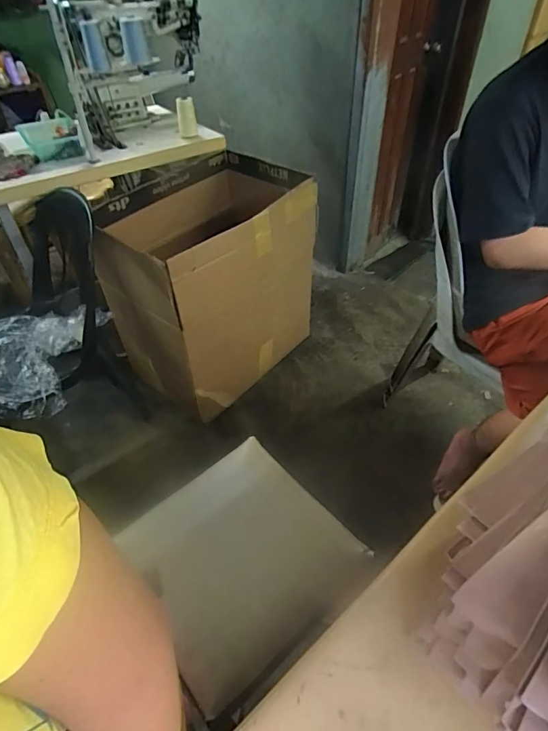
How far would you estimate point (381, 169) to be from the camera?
7.660ft

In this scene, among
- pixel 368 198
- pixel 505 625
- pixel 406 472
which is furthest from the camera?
pixel 368 198

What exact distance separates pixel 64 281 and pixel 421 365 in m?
1.91

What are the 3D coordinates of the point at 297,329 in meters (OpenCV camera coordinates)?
(0.087, -0.137, 1.620)

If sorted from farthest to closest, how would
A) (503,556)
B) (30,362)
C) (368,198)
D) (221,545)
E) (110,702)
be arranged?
(368,198), (30,362), (221,545), (503,556), (110,702)

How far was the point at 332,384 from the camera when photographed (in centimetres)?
163.7

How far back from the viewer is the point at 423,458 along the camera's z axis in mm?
1391

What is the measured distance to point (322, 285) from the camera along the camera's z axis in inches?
80.11

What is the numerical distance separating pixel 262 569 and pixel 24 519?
0.50 m

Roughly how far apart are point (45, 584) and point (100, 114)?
5.718 ft

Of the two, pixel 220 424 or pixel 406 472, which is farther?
pixel 220 424

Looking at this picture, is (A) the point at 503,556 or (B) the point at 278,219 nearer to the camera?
(A) the point at 503,556

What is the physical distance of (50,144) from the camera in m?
1.28

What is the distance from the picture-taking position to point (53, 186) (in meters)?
1.22

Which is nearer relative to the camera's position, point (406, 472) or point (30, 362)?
point (30, 362)

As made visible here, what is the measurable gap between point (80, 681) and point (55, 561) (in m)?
0.07

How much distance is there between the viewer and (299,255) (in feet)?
4.55

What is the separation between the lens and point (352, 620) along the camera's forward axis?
15.23 inches

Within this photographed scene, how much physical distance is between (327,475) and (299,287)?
0.64 meters

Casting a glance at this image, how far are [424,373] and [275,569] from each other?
1.21 m

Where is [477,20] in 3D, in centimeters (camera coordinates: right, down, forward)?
(88.2, -150.1, 183.7)

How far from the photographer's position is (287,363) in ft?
5.59

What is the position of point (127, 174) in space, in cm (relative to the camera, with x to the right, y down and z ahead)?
(-48.0, -62.3, 136.4)
